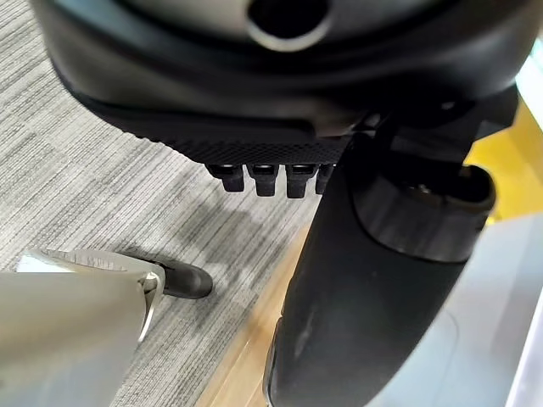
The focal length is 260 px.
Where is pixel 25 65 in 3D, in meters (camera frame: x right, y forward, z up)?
(-0.516, 0.496, 0.295)

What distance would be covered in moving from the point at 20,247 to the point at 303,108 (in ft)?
2.10

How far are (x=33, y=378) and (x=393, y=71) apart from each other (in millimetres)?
160

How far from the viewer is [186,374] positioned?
0.52 m

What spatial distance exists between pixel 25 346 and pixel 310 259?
0.12 m

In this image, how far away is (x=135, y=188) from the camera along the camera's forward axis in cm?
52.3

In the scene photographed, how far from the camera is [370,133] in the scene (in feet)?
0.20

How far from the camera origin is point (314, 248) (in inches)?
3.20

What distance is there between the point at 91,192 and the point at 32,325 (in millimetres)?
494

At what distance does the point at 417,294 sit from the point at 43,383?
148mm

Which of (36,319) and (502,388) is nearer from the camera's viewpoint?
(36,319)

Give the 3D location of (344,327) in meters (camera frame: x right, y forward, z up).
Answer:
(0.020, 0.089, -0.039)

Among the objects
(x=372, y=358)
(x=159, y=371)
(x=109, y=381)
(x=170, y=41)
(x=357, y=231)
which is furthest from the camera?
(x=159, y=371)

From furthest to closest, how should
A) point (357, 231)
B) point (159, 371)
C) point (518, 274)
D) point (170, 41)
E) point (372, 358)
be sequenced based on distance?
point (159, 371)
point (518, 274)
point (372, 358)
point (357, 231)
point (170, 41)

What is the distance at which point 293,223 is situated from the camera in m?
0.62

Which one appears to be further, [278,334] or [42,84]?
[42,84]

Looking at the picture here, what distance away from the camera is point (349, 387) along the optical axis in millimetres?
100

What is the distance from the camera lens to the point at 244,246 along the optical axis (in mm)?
573

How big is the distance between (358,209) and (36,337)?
0.450 feet

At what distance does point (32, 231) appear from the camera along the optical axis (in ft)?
1.55

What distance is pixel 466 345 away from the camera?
203 mm

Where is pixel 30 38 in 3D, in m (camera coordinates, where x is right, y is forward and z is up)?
(-0.514, 0.503, 0.356)

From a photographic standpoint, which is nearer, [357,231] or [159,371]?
[357,231]
